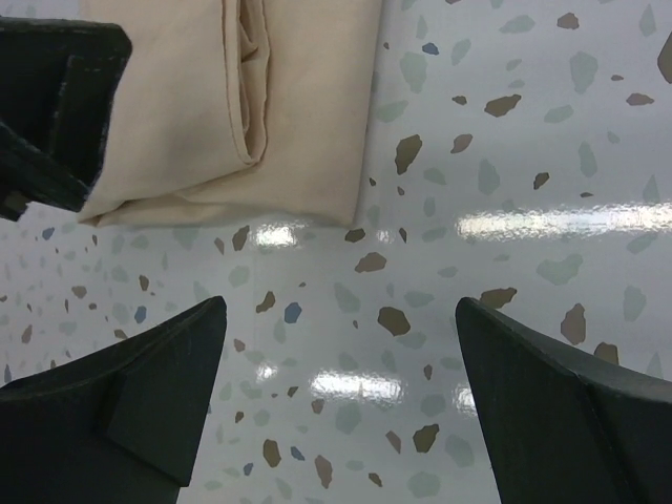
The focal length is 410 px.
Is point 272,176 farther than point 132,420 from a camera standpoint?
Yes

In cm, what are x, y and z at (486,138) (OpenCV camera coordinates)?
(8.0, -6.8, 23.1)

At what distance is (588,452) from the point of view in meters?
0.070

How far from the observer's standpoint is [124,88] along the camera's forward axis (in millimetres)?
290

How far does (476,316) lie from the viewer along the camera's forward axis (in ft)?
0.423

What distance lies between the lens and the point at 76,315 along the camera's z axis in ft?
1.217

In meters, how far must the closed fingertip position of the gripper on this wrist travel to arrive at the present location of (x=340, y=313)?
0.117

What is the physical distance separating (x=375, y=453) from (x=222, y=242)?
179 mm

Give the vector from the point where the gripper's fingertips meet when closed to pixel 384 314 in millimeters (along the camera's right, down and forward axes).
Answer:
(26, 16, 103)

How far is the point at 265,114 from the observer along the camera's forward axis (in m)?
0.249

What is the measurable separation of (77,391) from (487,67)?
0.244 meters

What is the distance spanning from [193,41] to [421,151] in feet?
0.521

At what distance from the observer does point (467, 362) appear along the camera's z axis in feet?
0.450

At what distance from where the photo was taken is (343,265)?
0.265 meters

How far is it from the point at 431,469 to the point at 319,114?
21.5 cm

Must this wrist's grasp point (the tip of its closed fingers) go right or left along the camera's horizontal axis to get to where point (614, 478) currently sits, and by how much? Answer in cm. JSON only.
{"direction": "right", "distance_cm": 4.5}

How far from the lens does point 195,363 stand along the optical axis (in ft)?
0.391

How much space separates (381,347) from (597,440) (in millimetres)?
189

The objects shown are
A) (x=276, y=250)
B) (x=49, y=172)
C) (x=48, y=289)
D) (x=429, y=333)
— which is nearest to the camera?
(x=49, y=172)

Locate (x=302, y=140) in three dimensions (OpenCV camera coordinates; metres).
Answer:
(-0.024, -0.069, 0.242)

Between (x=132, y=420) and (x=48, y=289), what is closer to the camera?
(x=132, y=420)

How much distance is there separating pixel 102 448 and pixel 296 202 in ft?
0.618

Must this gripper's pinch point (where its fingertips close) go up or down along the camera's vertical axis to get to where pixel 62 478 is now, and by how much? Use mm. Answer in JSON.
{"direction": "down", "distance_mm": 17}

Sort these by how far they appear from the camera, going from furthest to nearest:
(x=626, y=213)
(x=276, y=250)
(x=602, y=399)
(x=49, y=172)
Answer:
(x=276, y=250) → (x=626, y=213) → (x=49, y=172) → (x=602, y=399)

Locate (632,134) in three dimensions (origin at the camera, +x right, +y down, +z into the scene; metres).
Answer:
(0.143, -0.062, 0.203)

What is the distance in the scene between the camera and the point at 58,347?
0.380 m

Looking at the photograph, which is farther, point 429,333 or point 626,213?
point 429,333
